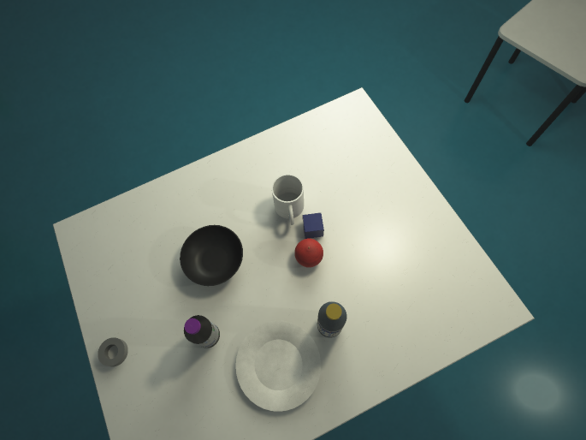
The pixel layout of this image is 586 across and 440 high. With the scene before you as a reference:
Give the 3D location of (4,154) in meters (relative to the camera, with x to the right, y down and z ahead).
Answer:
(-1.596, -0.362, 2.179)

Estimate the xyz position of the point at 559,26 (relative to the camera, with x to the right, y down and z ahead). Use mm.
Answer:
(1142, -831, 1782)

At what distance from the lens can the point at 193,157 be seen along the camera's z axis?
2.127 m

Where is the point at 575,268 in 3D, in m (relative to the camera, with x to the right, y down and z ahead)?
(1.235, 0.211, 1.836)

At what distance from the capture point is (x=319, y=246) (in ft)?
3.144

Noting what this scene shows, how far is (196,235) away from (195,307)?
0.572 feet

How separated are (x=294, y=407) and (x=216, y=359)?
0.203 m

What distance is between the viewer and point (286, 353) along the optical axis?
0.914 m

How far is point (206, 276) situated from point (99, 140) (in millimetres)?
1589

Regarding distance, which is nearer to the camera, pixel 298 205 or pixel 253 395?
pixel 253 395

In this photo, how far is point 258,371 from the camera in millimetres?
901

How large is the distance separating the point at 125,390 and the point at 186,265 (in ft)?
1.001

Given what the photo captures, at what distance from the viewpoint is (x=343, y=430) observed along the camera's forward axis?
1.612 metres

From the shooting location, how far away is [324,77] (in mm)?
2307

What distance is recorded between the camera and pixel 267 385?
2.916 ft

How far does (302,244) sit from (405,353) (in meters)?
0.329

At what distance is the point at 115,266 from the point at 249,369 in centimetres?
42.7

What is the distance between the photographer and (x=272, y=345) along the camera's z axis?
92.1 centimetres

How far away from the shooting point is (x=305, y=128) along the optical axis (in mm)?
1153
